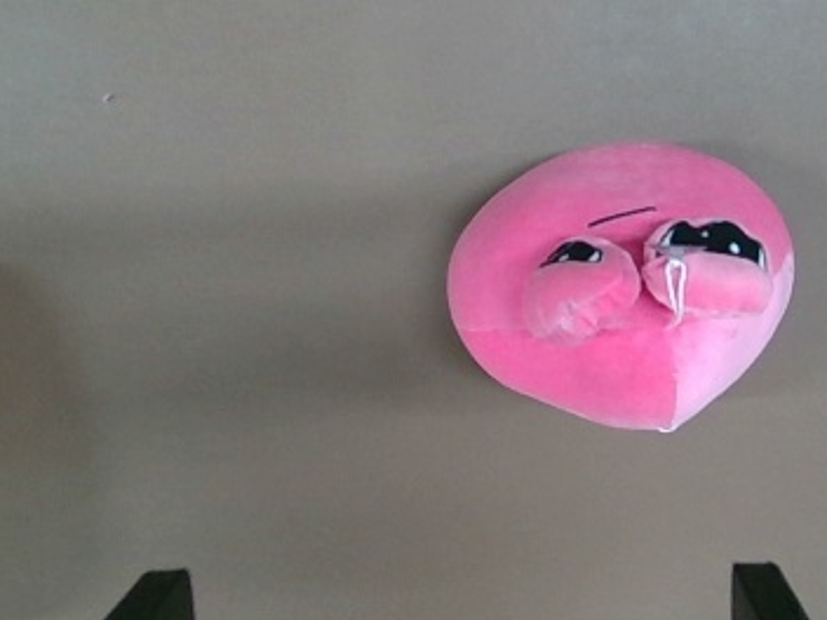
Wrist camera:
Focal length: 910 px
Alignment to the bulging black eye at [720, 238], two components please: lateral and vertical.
98 millimetres right / 36 millimetres up
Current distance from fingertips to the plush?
228 millimetres
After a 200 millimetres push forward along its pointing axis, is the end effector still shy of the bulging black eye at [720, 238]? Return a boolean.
true
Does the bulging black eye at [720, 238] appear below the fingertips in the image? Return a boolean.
false
